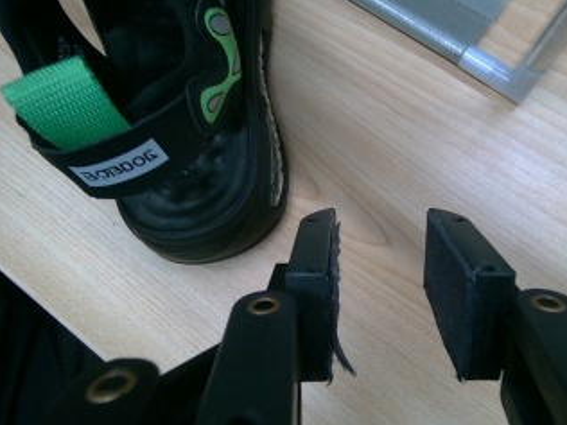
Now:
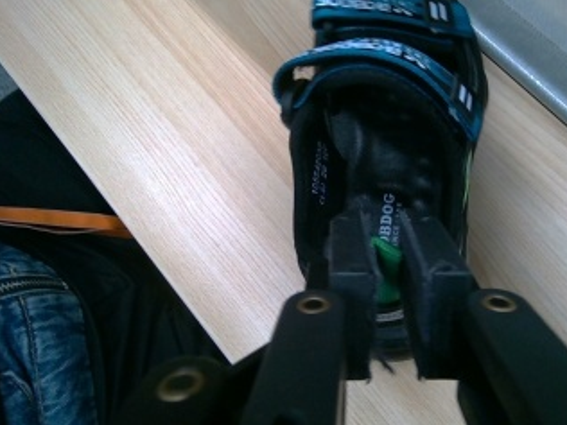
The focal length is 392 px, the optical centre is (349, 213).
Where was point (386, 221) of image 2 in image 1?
hidden
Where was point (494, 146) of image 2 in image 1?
[293, 39]
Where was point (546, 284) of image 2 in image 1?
[363, 161]
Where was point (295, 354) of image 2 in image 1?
on the gripper
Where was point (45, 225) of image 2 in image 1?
out of view
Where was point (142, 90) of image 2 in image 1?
out of view
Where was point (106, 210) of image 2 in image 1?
out of view
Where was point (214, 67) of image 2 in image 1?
out of view
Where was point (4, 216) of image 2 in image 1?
out of view
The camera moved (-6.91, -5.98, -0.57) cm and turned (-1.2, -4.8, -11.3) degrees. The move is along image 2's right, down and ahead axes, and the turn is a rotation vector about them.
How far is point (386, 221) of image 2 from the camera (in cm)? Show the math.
In image 1: hidden, so can't triangulate
Depth ≈ 17.7 cm
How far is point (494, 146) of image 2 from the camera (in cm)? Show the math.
In image 1: (293, 39)
Lens distortion: small
Without the rotation = (293, 39) rotated by (1.2, 4.8, 11.3) degrees = (362, 26)
Parallax in x = 362 − 494 = -132 px
Pixels from centre = 362 − 349 = 13 px
Depth = (focal length × move right − pixels from centre × move ahead) / parallax = (392 × (-6.91) − 13 × (-0.57)) / (-132) = (-2708.72 − (-7.41)) / (-132) = -2701.31 / (-132) = 20.5 cm
